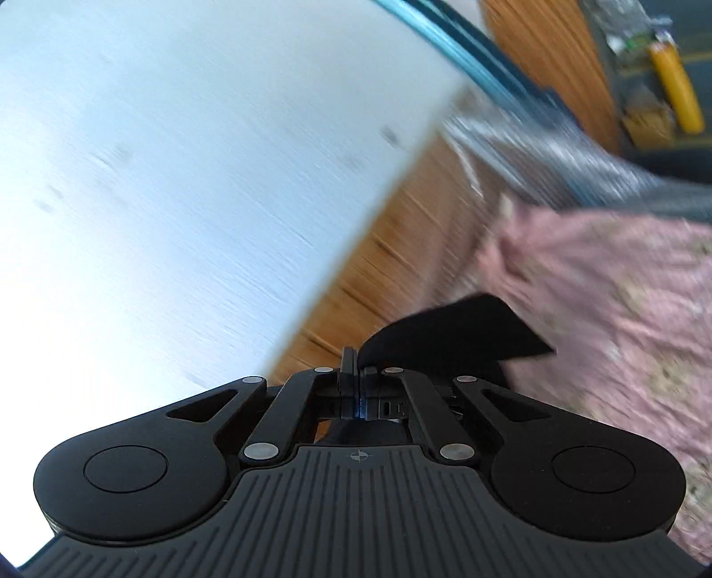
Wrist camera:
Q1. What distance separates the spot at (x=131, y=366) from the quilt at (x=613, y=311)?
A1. The 3D distance between the spot at (x=131, y=366) and the quilt at (x=613, y=311) comes to 62 centimetres.

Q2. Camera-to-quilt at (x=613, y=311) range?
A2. The camera sees the quilt at (x=613, y=311) at a depth of 29 centimetres.

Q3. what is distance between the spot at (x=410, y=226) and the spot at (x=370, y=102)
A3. The spot at (x=410, y=226) and the spot at (x=370, y=102) sit about 20 centimetres from each other.

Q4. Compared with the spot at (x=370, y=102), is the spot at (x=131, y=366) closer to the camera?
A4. yep

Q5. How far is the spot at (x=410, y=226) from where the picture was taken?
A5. The camera sees the spot at (x=410, y=226) at a depth of 49 centimetres.

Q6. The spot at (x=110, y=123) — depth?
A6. The spot at (x=110, y=123) sits 32 centimetres from the camera.

